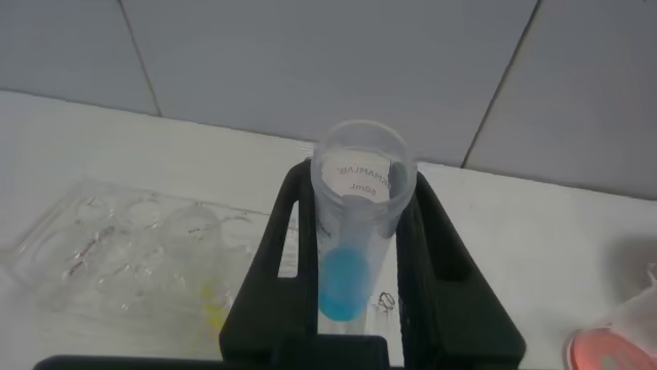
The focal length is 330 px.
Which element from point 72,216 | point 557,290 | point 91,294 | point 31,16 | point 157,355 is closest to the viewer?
point 157,355

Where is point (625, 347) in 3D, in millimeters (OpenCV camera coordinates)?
(238, 126, 262)

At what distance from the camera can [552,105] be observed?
1.086 ft

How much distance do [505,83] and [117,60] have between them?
439 mm

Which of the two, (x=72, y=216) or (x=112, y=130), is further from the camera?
(x=112, y=130)

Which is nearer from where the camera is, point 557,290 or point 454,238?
point 454,238

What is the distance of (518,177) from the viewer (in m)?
0.40

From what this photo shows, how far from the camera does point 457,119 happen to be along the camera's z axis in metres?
0.36

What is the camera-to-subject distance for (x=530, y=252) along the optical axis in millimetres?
326

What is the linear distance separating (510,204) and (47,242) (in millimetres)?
475

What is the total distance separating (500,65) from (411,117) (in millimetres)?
100

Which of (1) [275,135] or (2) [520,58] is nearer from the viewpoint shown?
(2) [520,58]

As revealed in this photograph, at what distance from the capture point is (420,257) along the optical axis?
86mm

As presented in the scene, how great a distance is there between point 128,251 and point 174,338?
0.09 meters

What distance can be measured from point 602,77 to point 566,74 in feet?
0.10

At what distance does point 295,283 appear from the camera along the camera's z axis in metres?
0.08

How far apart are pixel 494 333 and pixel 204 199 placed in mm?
332

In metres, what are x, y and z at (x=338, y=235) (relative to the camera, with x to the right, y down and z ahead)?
(0.004, 0.016, 0.112)

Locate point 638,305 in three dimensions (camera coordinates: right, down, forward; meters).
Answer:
(0.266, 0.100, 0.281)

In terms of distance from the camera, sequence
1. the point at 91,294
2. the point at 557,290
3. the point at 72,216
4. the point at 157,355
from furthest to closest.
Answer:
the point at 72,216
the point at 557,290
the point at 91,294
the point at 157,355

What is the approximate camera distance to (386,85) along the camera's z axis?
0.35 metres

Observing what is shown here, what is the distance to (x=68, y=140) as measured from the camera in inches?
16.36

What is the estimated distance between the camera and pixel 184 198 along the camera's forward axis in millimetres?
357
